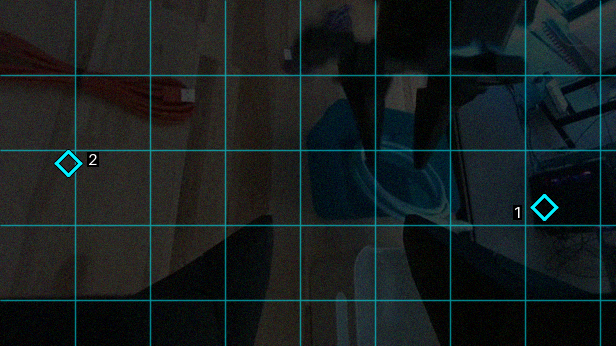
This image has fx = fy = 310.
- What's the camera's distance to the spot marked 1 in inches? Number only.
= 90.2
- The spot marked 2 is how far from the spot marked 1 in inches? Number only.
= 110.3
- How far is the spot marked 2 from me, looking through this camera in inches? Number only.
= 9.4
